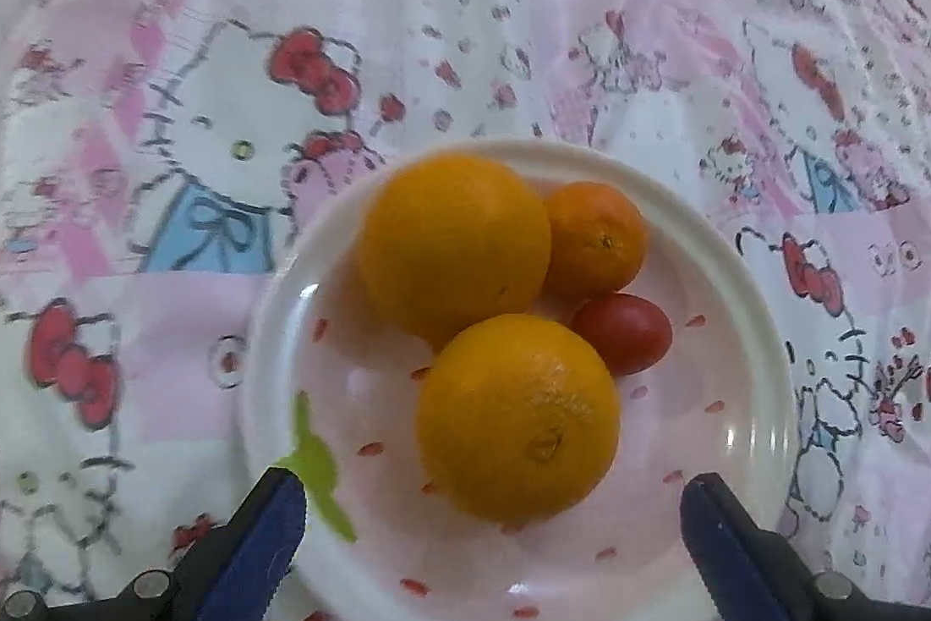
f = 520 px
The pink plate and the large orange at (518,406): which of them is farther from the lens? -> the pink plate
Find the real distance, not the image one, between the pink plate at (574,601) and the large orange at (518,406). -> 8.2 centimetres
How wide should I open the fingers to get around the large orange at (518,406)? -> 5.8 centimetres
